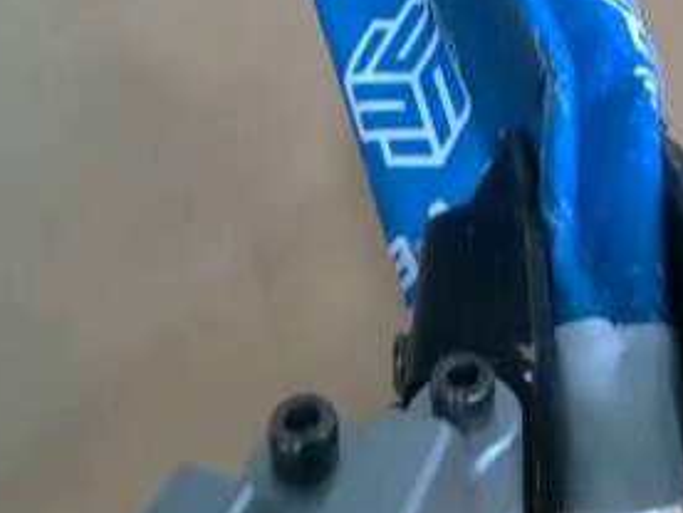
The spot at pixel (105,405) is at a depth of 29 cm.
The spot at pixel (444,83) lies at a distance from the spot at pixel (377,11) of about 2 cm.
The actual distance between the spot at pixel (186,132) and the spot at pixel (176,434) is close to 9 cm.
